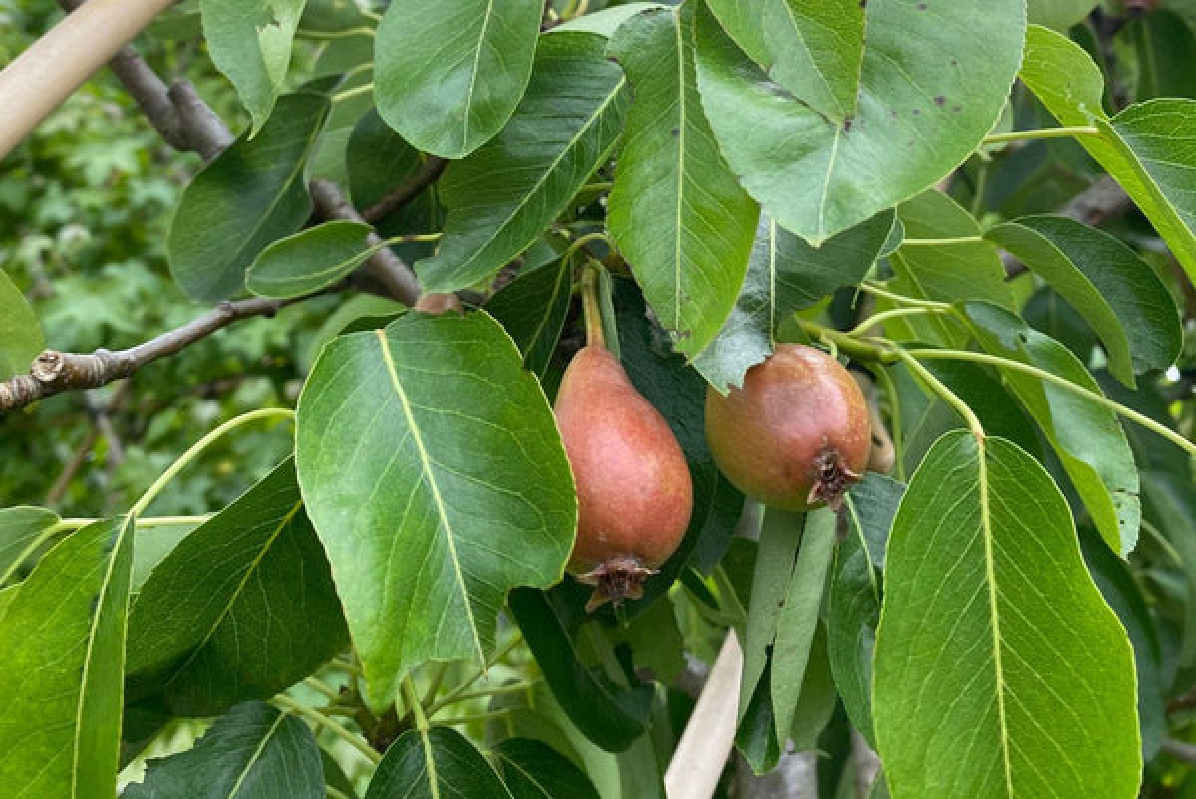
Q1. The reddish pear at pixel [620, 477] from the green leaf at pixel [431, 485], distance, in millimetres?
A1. 44 mm

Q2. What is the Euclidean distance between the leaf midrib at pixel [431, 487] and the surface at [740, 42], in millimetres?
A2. 123 mm

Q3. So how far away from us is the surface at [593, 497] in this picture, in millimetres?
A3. 518 mm

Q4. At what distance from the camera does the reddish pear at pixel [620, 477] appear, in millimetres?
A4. 517 mm

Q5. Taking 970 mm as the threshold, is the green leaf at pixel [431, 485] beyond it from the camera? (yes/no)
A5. No

